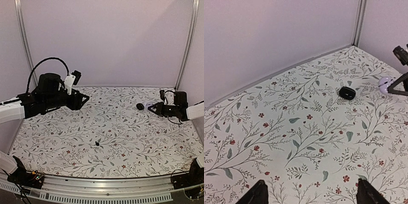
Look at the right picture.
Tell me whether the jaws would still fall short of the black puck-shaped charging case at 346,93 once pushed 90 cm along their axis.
No
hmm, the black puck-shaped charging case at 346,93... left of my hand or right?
Measured against the claw, the black puck-shaped charging case at 346,93 lies right.
